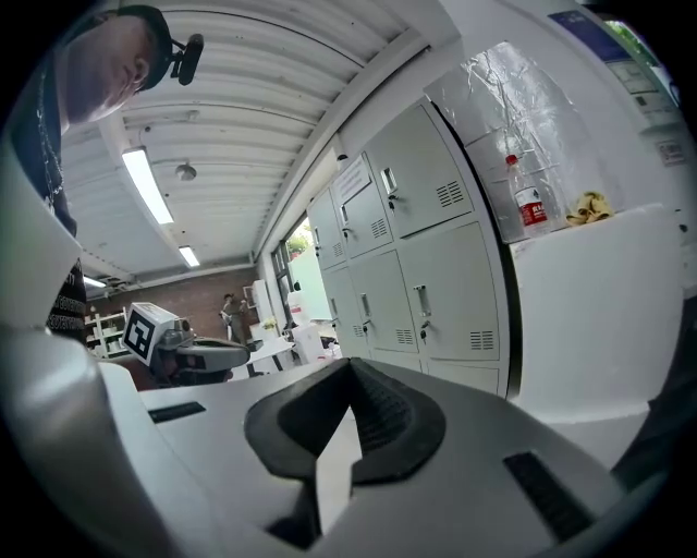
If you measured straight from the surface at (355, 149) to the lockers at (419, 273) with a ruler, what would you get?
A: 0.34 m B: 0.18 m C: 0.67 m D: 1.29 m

D

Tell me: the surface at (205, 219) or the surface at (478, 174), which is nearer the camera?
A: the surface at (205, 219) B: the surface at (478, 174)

B

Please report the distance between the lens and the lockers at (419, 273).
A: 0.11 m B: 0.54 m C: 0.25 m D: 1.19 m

B

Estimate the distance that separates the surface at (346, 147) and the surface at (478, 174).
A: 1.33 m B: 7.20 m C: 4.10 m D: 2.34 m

A

